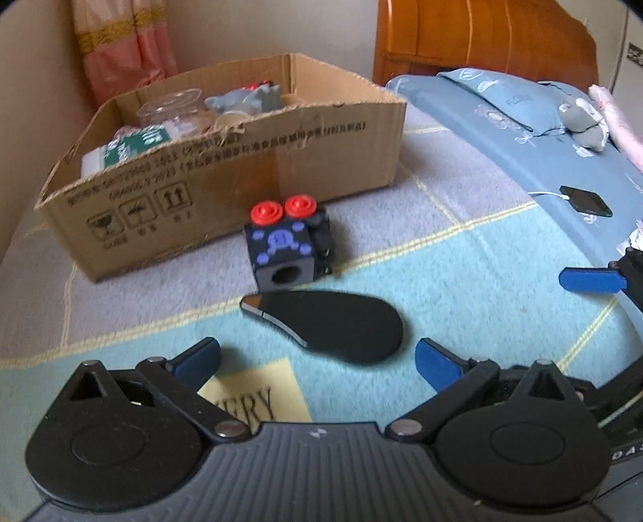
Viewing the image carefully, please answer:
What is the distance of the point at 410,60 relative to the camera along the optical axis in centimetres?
79.6

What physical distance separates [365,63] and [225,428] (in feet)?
4.087

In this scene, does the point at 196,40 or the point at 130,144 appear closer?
the point at 130,144

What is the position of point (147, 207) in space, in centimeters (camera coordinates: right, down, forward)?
(-10.1, -3.7, 15.4)

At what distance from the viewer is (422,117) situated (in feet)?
1.138

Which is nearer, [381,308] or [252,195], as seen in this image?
[381,308]

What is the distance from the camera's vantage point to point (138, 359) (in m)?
0.144

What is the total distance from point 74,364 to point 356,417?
173 mm

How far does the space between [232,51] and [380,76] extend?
51.7cm

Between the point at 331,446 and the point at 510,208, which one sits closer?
the point at 331,446

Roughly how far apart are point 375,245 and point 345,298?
56mm

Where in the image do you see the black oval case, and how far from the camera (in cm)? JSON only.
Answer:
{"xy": [334, 323], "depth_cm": 14.8}

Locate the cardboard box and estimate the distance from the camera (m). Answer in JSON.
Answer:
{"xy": [241, 160], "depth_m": 0.162}

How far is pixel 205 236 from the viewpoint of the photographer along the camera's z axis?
190 millimetres

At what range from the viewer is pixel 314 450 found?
0.053m

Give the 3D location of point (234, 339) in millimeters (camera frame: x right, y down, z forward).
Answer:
(-46, 37, 155)

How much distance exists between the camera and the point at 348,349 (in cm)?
13.9

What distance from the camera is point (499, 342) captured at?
0.151m

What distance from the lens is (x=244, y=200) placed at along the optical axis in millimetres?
183
